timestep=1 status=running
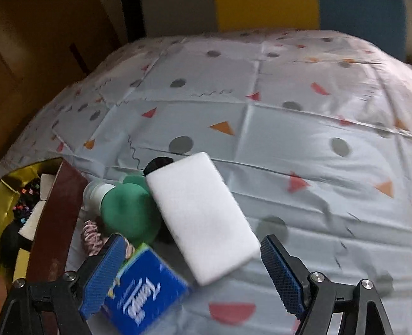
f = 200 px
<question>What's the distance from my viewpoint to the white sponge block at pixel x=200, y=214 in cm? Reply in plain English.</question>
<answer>It's about 14.2 cm away.</answer>
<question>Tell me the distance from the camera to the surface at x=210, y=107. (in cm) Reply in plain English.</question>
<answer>The surface at x=210, y=107 sits about 27.7 cm away.</answer>
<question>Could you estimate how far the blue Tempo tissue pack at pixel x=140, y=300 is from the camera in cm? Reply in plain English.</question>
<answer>Its depth is about 11.5 cm.</answer>
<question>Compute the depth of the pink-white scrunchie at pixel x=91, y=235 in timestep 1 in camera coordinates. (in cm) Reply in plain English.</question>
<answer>Around 14.9 cm.</answer>
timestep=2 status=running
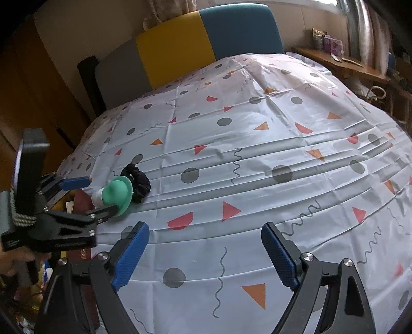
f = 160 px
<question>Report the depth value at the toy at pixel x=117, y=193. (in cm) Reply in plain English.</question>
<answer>Roughly 23.0 cm from the viewpoint.</answer>
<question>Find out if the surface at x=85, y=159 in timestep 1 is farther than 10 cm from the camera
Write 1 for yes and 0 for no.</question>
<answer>1</answer>
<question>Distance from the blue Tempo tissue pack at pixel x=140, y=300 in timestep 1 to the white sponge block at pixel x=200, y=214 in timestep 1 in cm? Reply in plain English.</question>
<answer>Somewhere around 8.3 cm.</answer>
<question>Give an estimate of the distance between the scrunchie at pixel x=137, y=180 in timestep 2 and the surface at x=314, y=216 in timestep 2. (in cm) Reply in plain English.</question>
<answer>About 26.5 cm.</answer>
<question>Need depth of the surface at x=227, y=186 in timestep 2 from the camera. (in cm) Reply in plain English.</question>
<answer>21.9 cm from the camera.</answer>
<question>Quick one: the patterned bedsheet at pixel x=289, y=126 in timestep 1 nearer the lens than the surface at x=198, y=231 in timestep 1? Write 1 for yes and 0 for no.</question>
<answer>0</answer>
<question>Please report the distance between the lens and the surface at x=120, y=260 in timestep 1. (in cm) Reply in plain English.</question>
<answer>9.3 cm, roughly.</answer>
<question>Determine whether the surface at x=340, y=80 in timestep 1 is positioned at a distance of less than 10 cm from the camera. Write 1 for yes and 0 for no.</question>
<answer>0</answer>
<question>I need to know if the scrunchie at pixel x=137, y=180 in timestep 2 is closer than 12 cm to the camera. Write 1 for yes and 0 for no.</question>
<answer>0</answer>
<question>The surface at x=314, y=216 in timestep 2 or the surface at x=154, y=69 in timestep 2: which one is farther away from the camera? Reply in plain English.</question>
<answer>the surface at x=154, y=69 in timestep 2</answer>
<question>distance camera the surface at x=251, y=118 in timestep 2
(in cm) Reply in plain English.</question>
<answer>I'd estimate 29.3 cm.</answer>
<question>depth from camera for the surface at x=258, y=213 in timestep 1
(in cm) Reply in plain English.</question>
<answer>Its depth is about 17.2 cm.</answer>
